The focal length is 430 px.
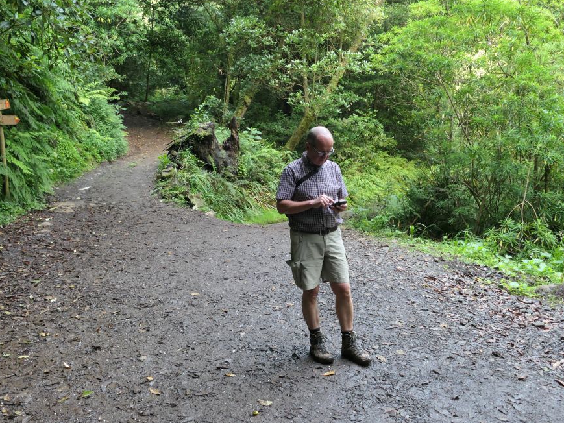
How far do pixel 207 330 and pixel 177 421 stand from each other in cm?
131

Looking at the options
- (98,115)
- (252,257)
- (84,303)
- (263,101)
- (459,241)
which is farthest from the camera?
(263,101)

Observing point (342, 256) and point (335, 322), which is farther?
point (335, 322)

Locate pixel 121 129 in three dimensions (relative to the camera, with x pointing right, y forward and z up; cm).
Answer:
(-623, 1671, 319)

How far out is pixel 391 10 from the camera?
1564 centimetres

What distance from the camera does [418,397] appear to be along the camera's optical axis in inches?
122

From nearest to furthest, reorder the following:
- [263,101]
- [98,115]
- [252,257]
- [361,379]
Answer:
[361,379], [252,257], [98,115], [263,101]

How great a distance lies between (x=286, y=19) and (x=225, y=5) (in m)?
3.90

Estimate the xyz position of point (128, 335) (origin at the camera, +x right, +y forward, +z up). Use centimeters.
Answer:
(-142, 397, -115)

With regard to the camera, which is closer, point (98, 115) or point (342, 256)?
point (342, 256)

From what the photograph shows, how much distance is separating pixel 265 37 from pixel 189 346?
517 inches

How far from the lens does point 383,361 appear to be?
3575 mm

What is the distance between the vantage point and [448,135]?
9.28 metres

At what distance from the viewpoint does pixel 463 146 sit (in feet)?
28.3

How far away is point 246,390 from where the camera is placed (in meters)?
3.15

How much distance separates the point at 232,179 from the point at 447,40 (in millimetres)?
5878

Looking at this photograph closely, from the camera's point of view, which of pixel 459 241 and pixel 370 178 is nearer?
pixel 459 241

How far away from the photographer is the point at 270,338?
3949 mm

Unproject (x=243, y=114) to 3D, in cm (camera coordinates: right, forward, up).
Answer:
(-151, 1696, 382)

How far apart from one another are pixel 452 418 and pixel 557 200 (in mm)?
6686

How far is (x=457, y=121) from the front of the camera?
367 inches

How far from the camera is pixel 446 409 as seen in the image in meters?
2.94

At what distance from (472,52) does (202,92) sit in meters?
14.9
